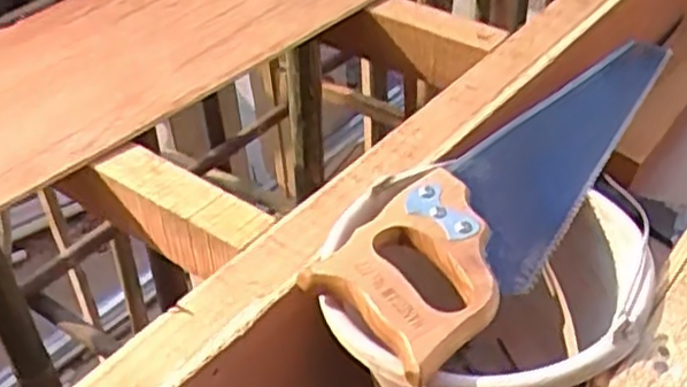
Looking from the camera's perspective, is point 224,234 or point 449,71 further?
point 449,71

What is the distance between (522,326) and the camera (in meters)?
0.759

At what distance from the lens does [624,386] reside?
0.529 metres

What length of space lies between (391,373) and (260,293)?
0.130 m

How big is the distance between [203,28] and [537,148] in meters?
0.482

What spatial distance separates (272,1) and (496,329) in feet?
1.730

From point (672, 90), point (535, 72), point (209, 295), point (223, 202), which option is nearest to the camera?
point (209, 295)

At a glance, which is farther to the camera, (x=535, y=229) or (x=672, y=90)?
(x=672, y=90)

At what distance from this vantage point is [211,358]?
1.870 feet

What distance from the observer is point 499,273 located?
1.943 feet

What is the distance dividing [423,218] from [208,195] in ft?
0.703

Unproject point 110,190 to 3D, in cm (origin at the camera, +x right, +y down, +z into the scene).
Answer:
(-21.1, -0.3, 73.6)

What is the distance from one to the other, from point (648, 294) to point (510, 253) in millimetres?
103

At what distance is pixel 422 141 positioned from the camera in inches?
30.84

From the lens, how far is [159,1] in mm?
1025

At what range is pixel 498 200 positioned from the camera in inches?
26.25

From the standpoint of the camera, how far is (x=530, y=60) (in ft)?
2.897

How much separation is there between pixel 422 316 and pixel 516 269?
0.100 metres

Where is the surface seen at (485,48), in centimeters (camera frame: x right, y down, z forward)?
(16.7, -17.0, 94.8)

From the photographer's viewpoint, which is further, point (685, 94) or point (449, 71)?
point (685, 94)

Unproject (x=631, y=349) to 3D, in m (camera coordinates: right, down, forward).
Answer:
(0.196, 0.106, 0.546)

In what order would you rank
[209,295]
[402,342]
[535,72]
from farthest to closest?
[535,72], [209,295], [402,342]

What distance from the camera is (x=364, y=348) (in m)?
0.558
